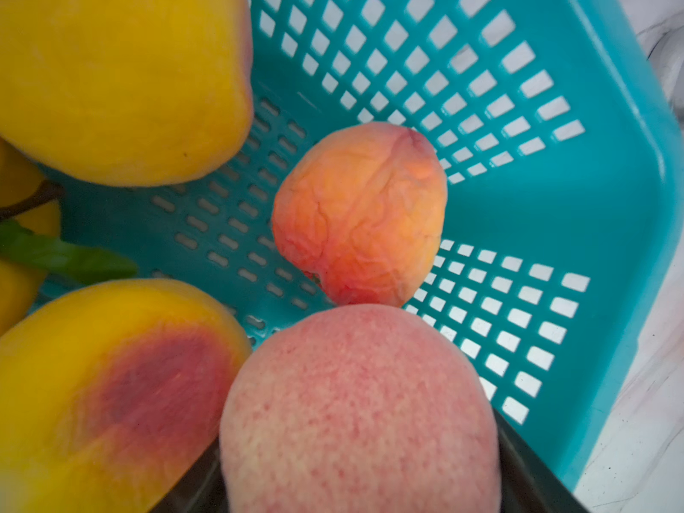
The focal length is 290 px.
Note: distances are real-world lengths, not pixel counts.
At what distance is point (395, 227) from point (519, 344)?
7.3 cm

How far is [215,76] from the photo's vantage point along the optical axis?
0.273 feet

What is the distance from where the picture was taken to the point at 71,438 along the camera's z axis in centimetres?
7.3

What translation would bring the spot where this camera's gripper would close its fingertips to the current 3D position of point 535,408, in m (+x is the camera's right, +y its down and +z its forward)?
(0.062, 0.001, 0.005)

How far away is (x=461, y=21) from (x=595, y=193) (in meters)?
0.079

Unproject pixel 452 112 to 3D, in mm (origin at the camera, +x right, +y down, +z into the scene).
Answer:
(45, -55, 114)

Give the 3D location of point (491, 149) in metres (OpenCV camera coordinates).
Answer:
(0.065, -0.043, 0.119)

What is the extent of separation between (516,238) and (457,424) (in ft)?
0.330

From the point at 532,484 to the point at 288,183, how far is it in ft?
0.328

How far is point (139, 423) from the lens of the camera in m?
0.078

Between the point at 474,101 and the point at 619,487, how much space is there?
0.448 metres

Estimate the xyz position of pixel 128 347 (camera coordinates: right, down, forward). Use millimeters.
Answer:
(-56, 22, 81)

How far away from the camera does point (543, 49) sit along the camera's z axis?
0.081 metres

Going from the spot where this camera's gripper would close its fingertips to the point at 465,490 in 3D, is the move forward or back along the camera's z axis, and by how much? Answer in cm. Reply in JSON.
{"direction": "back", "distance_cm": 4.0}

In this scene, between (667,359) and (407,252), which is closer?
(407,252)

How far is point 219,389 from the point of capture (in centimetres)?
8.9

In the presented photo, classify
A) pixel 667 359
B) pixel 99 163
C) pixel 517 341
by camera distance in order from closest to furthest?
pixel 99 163, pixel 517 341, pixel 667 359

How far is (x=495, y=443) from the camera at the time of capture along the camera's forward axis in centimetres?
6.3

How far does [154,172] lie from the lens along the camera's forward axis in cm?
9.4

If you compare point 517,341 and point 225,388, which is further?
point 517,341

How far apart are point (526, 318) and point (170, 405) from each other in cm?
12.8

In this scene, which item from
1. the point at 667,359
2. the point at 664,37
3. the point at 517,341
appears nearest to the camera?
the point at 517,341

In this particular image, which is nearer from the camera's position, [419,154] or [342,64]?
[419,154]

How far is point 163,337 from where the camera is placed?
86mm

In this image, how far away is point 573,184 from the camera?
109mm

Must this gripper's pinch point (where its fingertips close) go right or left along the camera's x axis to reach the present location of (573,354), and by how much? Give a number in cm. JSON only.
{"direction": "right", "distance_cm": 7.6}

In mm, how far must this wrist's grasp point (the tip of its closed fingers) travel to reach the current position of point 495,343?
66
